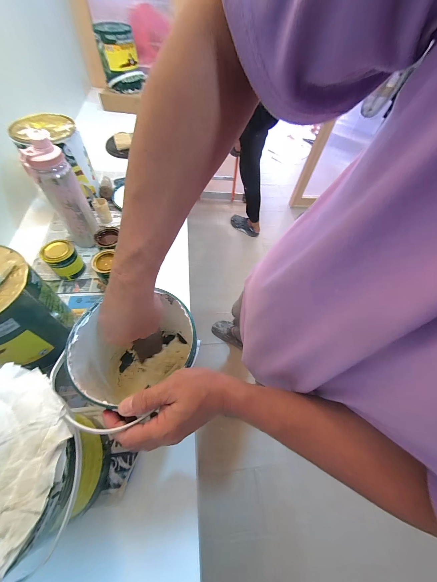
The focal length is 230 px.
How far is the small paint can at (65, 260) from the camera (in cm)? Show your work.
Edge pixels: (48, 242), (80, 275)
Physical size ≈ 11.7 cm
Size in pixels = √((80 − 48)² + (275 − 242)²) = 46 px
Distance from the camera = focal length × physical size ÷ size in pixels = 230 × 11.7 ÷ 46 = 58.5 cm
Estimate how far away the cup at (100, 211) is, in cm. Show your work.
Edge pixels: (97, 198), (108, 225)
Physical size ≈ 9.0 cm
Size in pixels = √((108 − 97)² + (225 − 198)²) = 29 px
Distance from the camera = focal length × physical size ÷ size in pixels = 230 × 9.0 ÷ 29 = 71.4 cm
